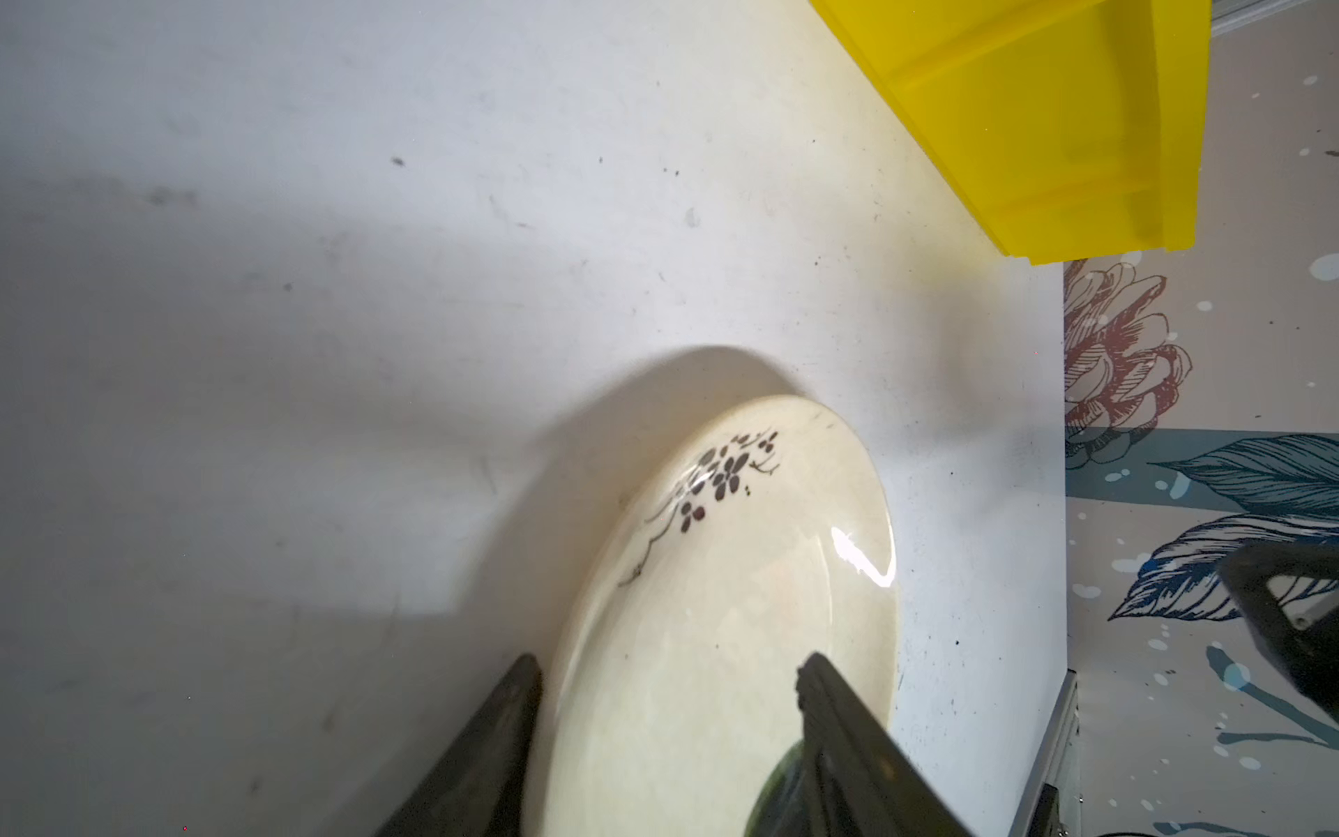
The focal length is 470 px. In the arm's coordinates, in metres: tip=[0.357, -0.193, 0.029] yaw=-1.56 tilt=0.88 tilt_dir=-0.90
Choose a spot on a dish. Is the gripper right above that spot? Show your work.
Dish: at (726, 580)
Spot straight below the gripper: (622, 650)
Gap right in the picture ~ 0.036 m
Gap up in the picture ~ 0.006 m
Picture right, in the arm's axes = (cos(yaw), sin(yaw)) = (cos(-1.56), sin(-1.56)) = (0.011, -1.000)
Picture up, in the arm's axes = (-sin(yaw), cos(yaw)) = (1.000, 0.011)
Move = gap right * picture right + gap up * picture up = 0.036 * (0.011, -1.000) + 0.006 * (1.000, 0.011) = (0.006, -0.036) m
New position = tip + move = (0.357, -0.193) + (0.006, -0.036) = (0.363, -0.229) m
Length of the move = sqrt(0.006**2 + (-0.036)**2) = 0.036 m
Lined up (within 0.02 m)? 0.036 >= 0.02, so no
